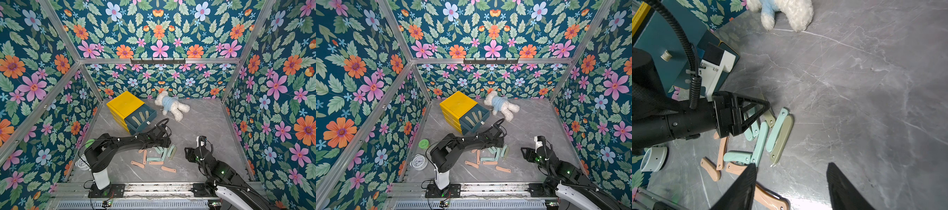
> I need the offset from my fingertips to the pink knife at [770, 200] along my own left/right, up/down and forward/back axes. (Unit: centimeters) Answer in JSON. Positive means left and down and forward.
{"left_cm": 3.4, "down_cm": 17.2, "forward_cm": 6.2}
